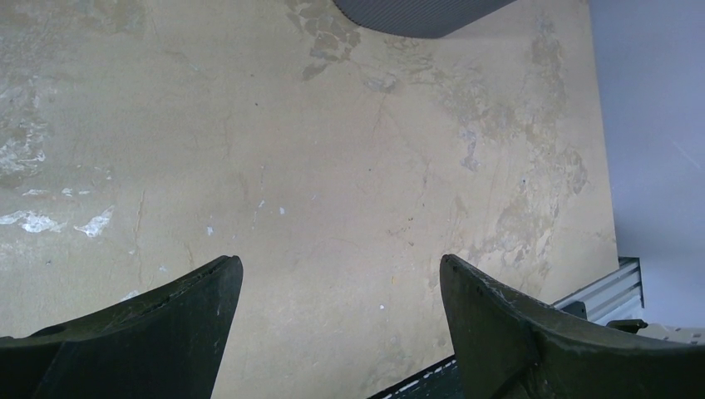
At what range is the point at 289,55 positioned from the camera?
372 mm

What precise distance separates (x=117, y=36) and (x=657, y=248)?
87.3 centimetres

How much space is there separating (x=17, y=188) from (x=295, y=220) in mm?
221

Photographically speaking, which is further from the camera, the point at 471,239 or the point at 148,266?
the point at 471,239

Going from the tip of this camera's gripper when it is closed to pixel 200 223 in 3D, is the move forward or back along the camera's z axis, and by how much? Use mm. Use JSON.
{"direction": "forward", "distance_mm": 180}

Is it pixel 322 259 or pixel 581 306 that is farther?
pixel 581 306

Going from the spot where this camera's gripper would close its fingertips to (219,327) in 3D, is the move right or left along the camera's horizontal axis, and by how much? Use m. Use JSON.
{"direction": "left", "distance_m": 0.040}

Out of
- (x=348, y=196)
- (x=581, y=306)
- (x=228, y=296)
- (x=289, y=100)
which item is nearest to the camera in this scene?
(x=228, y=296)

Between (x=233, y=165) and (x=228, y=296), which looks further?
(x=233, y=165)

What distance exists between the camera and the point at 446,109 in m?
0.472

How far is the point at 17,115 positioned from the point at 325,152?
9.98 inches

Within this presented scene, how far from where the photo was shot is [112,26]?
29.8 centimetres

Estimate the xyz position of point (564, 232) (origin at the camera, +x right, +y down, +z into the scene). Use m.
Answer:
(0.347, 0.049, 0.595)

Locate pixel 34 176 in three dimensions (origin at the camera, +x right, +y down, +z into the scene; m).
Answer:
(-0.249, -0.021, 0.273)

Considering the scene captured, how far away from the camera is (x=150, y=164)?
310 mm

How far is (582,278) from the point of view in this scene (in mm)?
617

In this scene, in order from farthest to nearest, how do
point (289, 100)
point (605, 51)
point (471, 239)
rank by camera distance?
1. point (605, 51)
2. point (471, 239)
3. point (289, 100)

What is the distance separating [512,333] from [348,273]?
327 millimetres

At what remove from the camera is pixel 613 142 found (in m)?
0.670

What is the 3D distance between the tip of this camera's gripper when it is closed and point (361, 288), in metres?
0.270

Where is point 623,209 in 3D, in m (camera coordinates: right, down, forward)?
(0.515, 0.013, 0.685)

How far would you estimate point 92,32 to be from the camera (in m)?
0.291

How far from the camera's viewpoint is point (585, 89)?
632mm

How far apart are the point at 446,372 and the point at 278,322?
0.240 m

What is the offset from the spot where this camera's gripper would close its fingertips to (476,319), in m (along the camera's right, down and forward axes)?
(0.042, 0.010, -0.045)

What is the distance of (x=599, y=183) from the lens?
2.129ft

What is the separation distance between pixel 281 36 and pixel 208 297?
0.327 m
